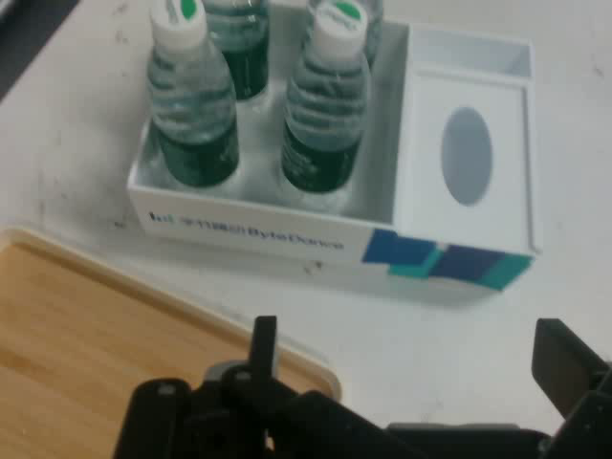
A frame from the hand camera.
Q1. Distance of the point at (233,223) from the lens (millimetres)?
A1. 432

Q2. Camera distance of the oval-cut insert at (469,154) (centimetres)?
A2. 44.0

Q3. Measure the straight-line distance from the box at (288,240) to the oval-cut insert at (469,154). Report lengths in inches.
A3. 6.0

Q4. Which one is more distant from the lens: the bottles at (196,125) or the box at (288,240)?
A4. box

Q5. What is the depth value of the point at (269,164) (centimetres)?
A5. 50.5

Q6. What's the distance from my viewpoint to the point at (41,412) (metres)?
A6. 0.410

